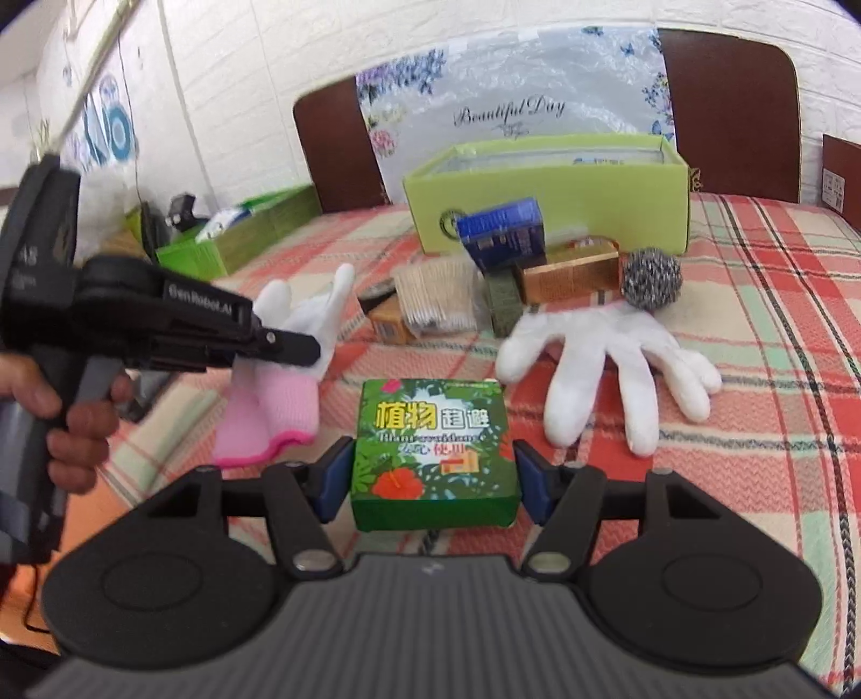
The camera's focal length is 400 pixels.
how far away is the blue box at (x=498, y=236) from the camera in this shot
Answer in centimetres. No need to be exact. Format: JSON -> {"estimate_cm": 25}
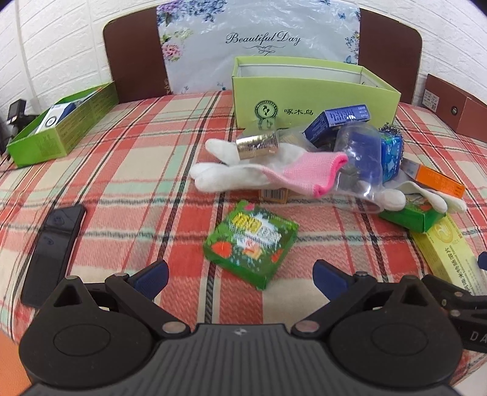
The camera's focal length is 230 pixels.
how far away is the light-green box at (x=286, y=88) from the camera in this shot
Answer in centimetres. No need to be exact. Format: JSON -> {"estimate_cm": 29}
